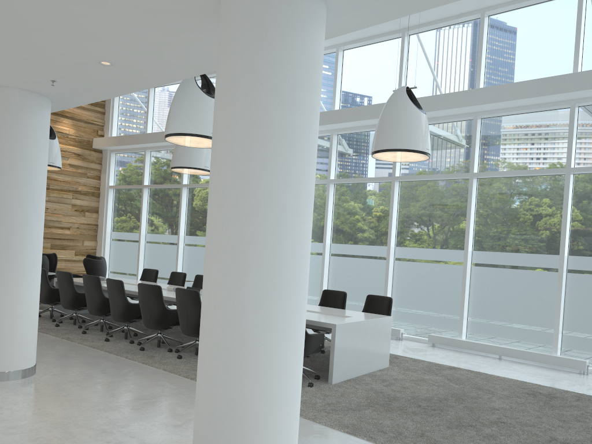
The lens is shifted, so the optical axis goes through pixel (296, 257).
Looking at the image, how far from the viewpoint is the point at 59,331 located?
8.39 meters

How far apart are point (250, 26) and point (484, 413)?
446 cm

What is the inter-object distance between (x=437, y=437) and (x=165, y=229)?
37.5ft

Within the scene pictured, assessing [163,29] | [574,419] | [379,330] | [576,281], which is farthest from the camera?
[576,281]

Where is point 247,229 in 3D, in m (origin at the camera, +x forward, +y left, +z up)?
(2.89, 0.28, 0.16)

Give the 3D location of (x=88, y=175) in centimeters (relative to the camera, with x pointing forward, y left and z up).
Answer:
(1548, 628, 248)

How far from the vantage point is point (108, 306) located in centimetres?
834

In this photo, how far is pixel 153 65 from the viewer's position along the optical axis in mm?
4426

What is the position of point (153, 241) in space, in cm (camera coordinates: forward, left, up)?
(1484, 412, 47)

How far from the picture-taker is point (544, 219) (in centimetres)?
857

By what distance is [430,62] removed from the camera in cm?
1001

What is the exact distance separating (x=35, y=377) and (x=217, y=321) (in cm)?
377

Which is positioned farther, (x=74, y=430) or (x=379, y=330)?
(x=379, y=330)

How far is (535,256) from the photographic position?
8634 mm

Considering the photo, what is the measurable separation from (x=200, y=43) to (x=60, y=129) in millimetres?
12596

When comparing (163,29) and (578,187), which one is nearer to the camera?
(163,29)

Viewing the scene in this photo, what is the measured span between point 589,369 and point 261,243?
23.3 feet

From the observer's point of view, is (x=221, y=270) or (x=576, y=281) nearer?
(x=221, y=270)

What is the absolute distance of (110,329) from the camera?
889cm

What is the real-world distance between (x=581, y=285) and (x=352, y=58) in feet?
21.4

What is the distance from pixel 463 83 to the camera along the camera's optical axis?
9.57 m

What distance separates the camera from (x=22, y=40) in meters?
4.04

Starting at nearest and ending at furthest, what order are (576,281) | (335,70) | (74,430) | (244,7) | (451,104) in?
1. (244,7)
2. (74,430)
3. (576,281)
4. (451,104)
5. (335,70)
